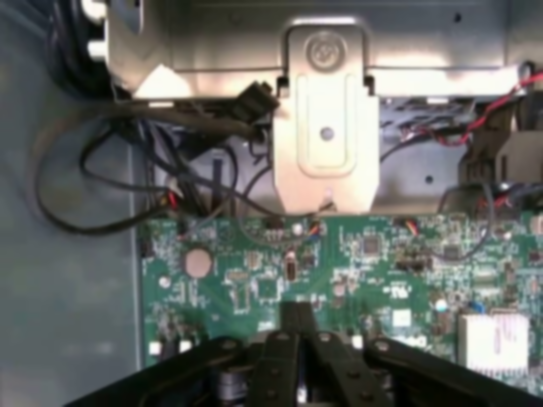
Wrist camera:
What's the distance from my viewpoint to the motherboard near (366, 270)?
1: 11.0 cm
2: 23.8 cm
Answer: 2
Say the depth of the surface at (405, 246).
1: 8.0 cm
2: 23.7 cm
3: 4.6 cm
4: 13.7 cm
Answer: 2
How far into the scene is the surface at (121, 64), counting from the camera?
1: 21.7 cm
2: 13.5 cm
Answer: 2
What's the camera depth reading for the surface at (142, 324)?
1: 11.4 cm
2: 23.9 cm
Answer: 2
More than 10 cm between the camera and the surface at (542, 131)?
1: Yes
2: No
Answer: 1
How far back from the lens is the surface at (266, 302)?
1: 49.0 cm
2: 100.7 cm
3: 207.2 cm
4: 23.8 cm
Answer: 4
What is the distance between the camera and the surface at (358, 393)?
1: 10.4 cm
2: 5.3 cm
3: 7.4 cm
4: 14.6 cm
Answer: 3
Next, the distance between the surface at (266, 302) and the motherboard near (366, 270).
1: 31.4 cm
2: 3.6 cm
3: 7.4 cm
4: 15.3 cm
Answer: 3
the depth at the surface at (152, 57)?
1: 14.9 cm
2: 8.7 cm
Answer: 1
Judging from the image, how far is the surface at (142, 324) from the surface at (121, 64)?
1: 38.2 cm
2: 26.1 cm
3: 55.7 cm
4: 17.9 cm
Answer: 4
